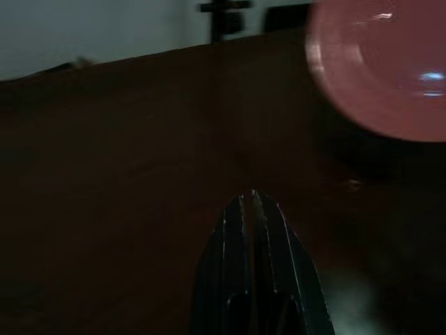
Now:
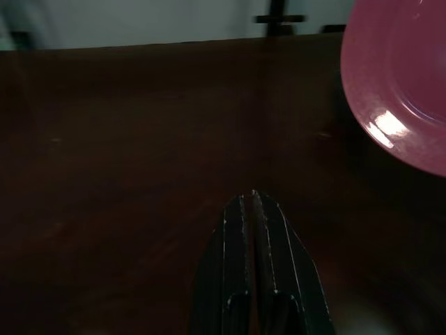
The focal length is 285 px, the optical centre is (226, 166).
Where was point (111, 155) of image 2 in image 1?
[95, 270]
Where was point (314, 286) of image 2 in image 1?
on the gripper
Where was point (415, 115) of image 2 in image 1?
out of view
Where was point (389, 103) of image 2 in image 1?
out of view
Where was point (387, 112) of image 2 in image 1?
out of view
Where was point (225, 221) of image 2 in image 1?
on the gripper
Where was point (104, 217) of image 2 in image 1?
out of view
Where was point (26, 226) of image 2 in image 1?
out of view
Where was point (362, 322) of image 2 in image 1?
out of view
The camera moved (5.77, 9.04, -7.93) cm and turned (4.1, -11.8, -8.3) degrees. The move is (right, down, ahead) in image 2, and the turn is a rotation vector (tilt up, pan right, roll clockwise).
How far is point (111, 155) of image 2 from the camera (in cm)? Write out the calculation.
In image 1: (95, 270)
Lens distortion: small
Without the rotation = (95, 270) rotated by (-4.1, 11.8, 8.3) degrees = (144, 270)
Parallax in y = 270 - 155 = 115 px
Pixels from centre = 270 - 166 = 104 px
Depth = (focal length * move down - pixels from centre * move ahead) / parallax = (285 * 9.04 - 104 * (-7.93)) / 115 = (2576.4 - (-824.72)) / 115 = 3401.12 / 115 = 29.6 cm
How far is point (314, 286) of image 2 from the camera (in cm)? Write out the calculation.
In image 1: it moves with the camera, so can't triangulate
Estimated depth ≈ 6.8 cm
